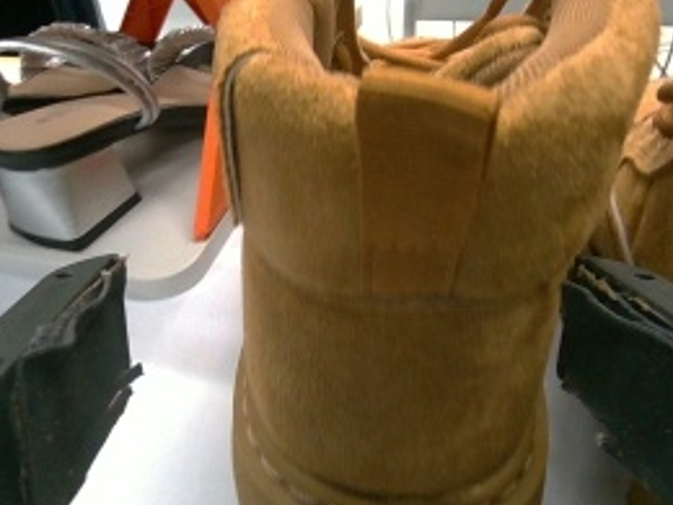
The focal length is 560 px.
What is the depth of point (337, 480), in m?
0.10
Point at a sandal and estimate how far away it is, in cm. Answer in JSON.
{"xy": [63, 182], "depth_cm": 25.2}
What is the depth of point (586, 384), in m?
0.09
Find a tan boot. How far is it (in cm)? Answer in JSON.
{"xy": [418, 182], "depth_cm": 7.1}
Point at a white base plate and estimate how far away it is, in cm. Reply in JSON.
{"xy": [172, 260], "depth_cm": 25.6}
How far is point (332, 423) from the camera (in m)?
0.10
